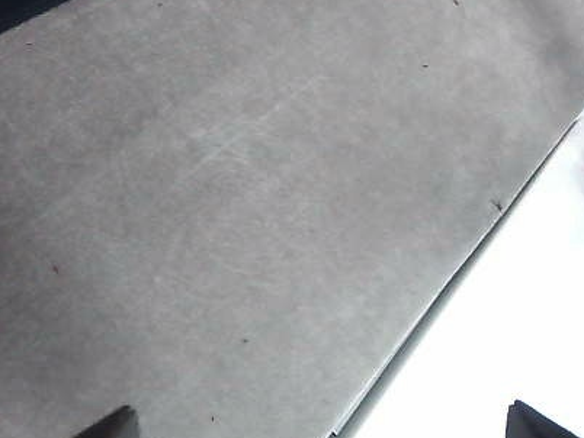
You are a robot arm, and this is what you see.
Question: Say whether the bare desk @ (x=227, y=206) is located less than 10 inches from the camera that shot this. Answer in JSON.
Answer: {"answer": false}

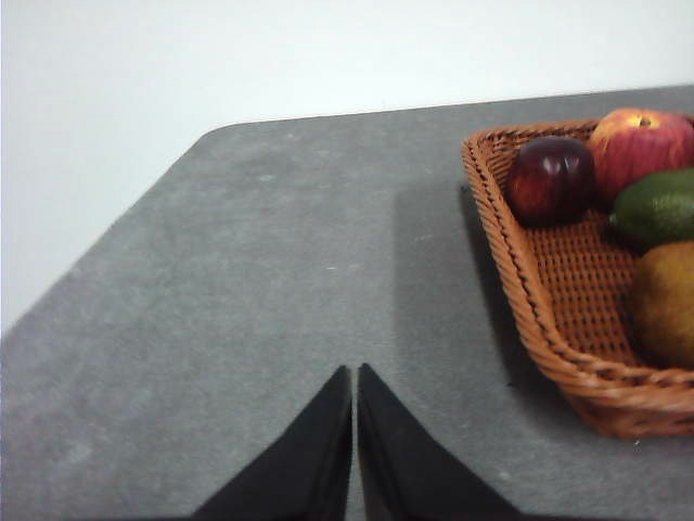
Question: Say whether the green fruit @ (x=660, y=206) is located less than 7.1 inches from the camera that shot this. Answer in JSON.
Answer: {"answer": false}

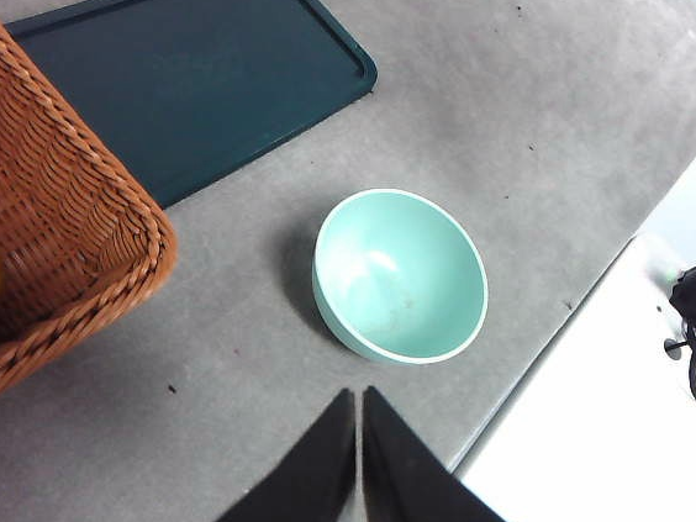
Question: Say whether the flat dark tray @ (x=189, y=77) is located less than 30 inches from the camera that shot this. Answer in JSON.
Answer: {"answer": true}

